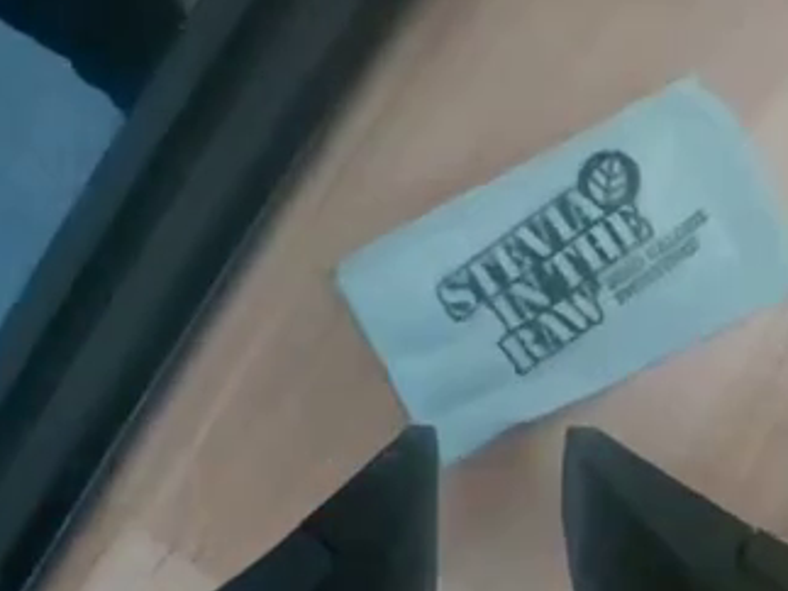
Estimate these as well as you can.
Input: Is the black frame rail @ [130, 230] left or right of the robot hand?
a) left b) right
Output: a
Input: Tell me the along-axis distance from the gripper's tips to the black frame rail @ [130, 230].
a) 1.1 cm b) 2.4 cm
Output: b
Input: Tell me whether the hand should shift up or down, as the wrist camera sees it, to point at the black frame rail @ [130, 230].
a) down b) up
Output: b
